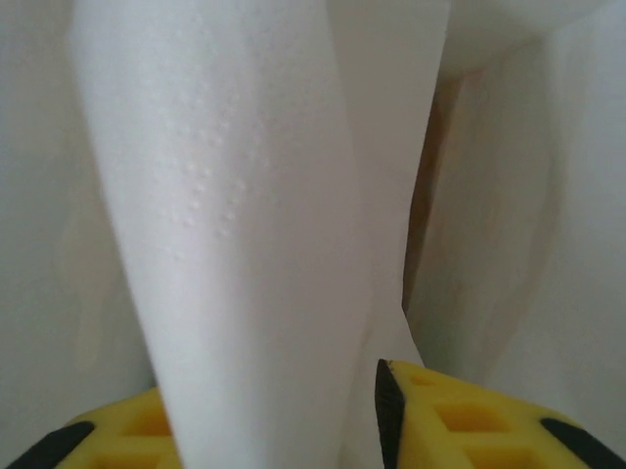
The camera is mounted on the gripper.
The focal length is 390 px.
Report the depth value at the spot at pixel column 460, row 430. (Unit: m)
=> I'd estimate 0.070 meters.
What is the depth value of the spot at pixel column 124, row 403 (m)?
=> Roughly 0.069 meters from the viewpoint.
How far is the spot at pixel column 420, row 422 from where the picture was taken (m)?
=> Approximately 0.062 meters.
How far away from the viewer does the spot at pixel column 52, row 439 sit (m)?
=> Roughly 0.059 meters from the viewpoint.
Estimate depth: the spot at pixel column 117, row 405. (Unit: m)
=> Somewhere near 0.068 meters.
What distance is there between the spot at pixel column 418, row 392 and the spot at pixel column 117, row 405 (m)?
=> 0.055 meters or so.
